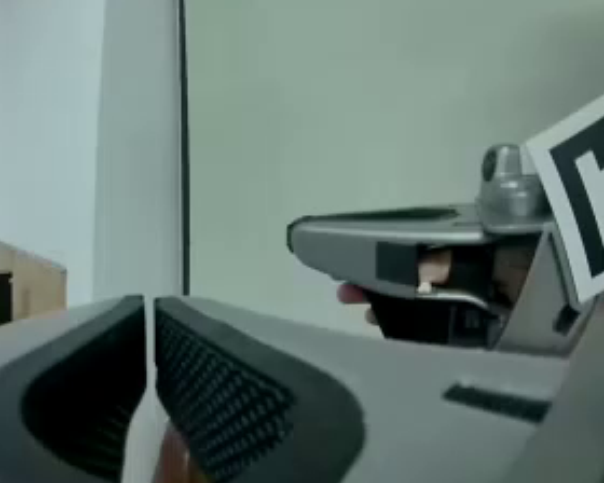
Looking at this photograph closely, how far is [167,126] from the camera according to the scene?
0.660m

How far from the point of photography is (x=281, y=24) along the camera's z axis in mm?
579

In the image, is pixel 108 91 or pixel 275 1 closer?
pixel 108 91

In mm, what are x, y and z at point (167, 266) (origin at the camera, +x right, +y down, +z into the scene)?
(-289, 66, 700)

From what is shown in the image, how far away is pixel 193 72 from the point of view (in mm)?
655

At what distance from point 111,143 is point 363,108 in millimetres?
468

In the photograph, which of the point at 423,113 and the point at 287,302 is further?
the point at 287,302

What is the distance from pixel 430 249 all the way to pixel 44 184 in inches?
32.79

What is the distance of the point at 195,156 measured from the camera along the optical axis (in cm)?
67.8

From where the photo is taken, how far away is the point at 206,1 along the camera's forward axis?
61.9 centimetres

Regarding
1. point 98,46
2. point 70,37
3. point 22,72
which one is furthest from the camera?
point 22,72

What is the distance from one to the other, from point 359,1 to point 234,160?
1.297ft

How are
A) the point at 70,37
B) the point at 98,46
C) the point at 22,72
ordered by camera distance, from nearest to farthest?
the point at 98,46
the point at 70,37
the point at 22,72

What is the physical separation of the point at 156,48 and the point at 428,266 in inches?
28.48

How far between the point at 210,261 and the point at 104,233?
235mm

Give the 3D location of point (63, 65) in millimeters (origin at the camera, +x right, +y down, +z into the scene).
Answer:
(-573, -429, 576)

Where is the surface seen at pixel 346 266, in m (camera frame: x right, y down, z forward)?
(0.024, 0.013, 0.192)

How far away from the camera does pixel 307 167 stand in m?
0.602

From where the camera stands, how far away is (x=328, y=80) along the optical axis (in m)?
0.569

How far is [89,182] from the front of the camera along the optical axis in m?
0.493

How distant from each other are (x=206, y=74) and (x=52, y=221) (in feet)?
1.686

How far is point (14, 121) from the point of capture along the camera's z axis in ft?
2.267

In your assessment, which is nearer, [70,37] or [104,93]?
[104,93]
